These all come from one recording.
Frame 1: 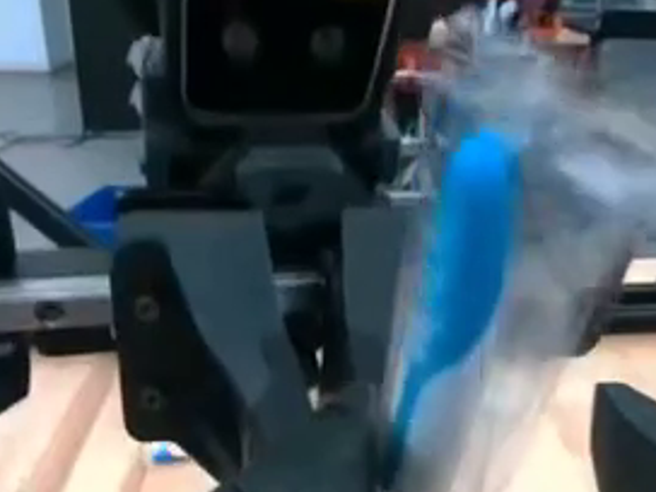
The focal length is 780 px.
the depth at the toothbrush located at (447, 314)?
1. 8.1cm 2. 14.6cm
1. 8.1cm
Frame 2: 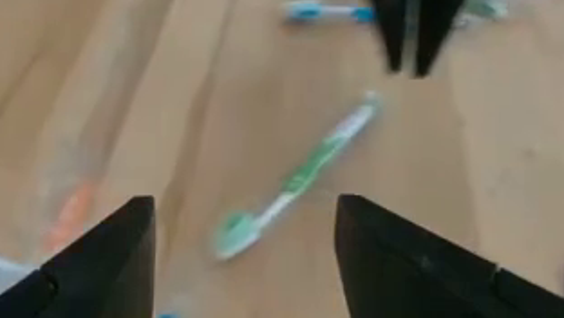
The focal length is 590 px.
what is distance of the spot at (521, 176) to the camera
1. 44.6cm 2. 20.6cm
1. 44.6cm
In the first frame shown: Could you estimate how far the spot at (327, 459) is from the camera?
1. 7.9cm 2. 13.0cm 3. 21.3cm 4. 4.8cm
1. 7.9cm
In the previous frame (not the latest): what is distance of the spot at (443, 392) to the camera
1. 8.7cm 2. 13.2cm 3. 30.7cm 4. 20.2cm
1. 8.7cm
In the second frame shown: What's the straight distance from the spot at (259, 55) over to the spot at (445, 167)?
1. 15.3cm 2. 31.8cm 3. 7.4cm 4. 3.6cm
1. 15.3cm
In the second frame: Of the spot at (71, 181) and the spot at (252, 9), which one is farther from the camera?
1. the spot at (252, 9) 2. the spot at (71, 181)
1. the spot at (252, 9)
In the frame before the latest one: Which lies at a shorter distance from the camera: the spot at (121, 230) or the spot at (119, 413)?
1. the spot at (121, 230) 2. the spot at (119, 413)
1. the spot at (121, 230)
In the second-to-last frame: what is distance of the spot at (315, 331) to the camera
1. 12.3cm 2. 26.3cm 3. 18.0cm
3. 18.0cm
